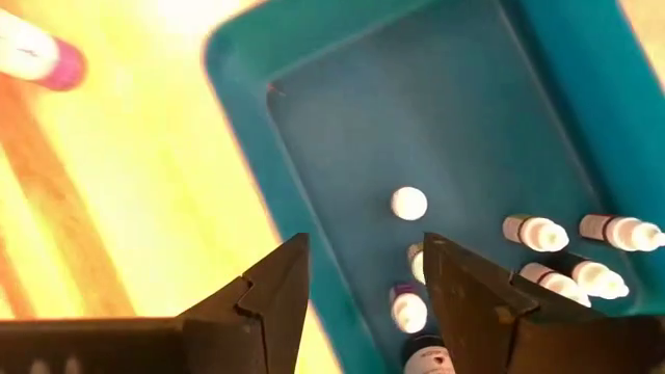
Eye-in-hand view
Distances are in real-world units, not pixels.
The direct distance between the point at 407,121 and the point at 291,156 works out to 0.080 m.
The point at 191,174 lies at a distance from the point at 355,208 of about 0.117 m.
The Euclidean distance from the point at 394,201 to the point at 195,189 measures 0.138 m.
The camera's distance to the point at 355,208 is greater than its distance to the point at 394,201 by 0.034 m.
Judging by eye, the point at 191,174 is 0.235 m from the camera.
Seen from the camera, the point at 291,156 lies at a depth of 0.225 m.
